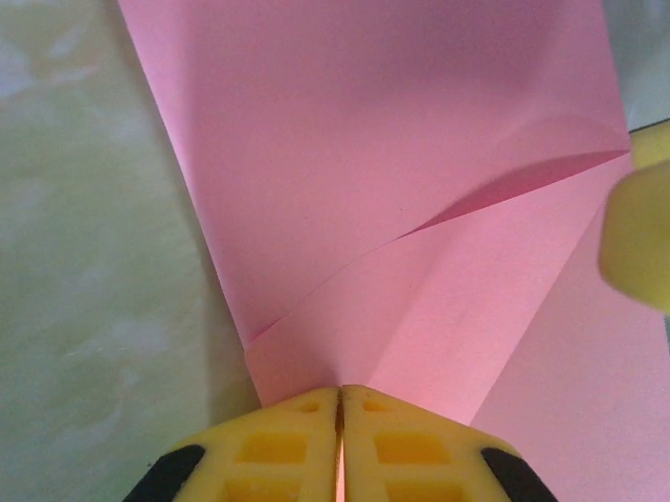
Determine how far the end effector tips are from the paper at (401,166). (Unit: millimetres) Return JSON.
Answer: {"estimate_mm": 50}
